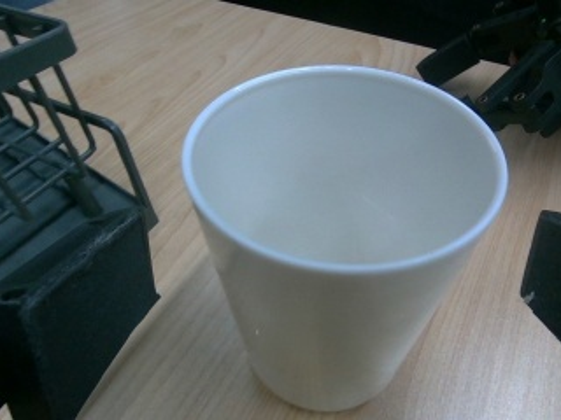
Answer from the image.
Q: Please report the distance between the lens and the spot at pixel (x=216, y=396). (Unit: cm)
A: 14.8 centimeters
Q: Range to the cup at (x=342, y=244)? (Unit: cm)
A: 15.3 centimeters
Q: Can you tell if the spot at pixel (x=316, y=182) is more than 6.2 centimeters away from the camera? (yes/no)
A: yes
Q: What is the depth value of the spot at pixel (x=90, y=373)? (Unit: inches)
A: 2.7 inches
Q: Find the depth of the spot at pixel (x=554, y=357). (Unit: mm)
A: 151 millimeters
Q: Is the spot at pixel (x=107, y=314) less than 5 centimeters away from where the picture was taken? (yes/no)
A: no
